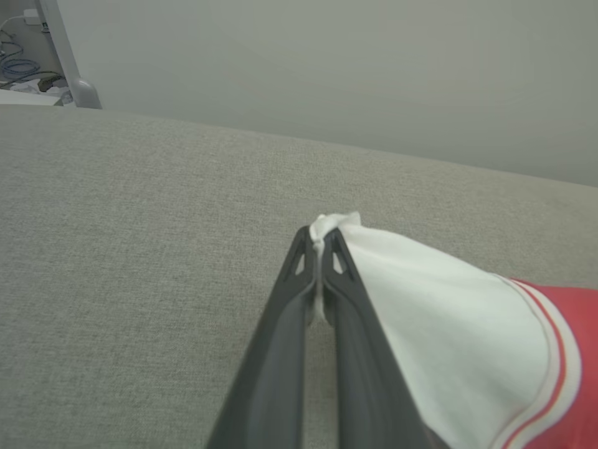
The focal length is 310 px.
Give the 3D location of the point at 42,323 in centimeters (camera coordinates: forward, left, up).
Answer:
(16.7, 14.1, -5.4)

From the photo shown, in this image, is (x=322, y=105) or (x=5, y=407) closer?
(x=5, y=407)

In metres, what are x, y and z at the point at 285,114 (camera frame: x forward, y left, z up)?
(0.553, 0.025, 0.203)

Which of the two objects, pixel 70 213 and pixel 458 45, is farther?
pixel 458 45

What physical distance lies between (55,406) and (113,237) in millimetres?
101

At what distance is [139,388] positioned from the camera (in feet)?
0.514

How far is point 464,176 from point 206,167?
0.964 feet

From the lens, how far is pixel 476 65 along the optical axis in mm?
460

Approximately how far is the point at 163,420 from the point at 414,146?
577 millimetres

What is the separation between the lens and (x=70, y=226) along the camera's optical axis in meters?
0.209

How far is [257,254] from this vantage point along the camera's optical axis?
21.9cm

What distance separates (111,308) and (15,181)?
0.472 ft

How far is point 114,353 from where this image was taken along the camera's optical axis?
0.165 meters

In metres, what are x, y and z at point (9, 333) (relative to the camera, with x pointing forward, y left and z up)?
(0.161, 0.155, -0.059)

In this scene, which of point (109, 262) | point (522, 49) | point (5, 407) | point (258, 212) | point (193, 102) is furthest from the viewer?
point (193, 102)

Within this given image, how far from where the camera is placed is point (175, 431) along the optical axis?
0.487 feet

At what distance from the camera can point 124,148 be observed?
273 mm

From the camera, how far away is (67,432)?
0.463ft

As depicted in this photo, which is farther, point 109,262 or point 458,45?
point 458,45

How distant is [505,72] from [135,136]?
1.777ft

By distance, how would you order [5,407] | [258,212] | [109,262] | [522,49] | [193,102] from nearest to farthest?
[5,407] < [109,262] < [258,212] < [522,49] < [193,102]

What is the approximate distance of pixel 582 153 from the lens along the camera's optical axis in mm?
563

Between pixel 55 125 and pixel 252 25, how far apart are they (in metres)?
0.307
